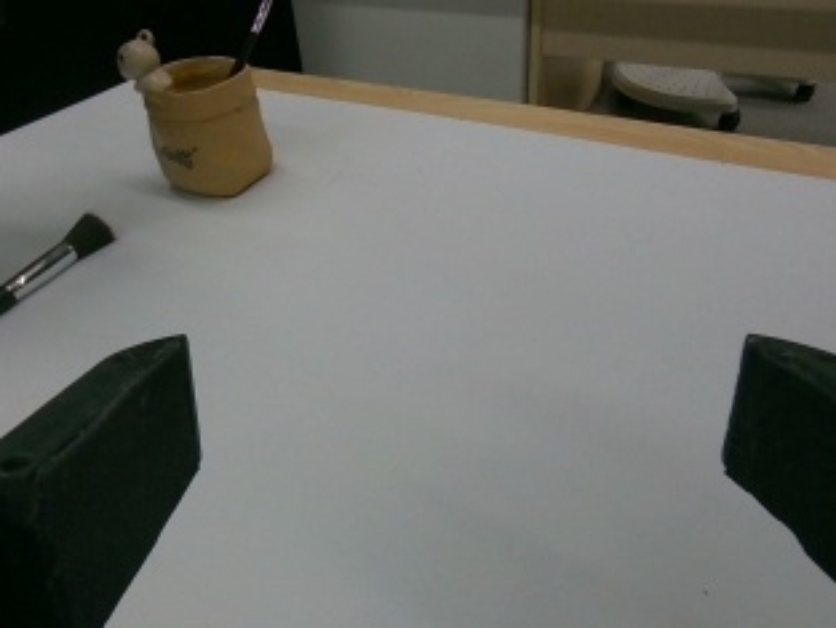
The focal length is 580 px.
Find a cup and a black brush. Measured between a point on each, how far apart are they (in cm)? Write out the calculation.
Cup: at (206, 118), depth ≈ 37.8 cm
Black brush: at (89, 236), depth ≈ 37.3 cm
Gap in the image plane ≈ 10.7 cm
Depth gap = 37.8 - 37.3 = 0.5 cm
Total distance = √(gap in the image plane² + depth gap²) = √(10.7² + 0.5²) = 10.7 cm
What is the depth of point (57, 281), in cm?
35.4
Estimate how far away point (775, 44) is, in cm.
120.4
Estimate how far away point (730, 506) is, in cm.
20.7
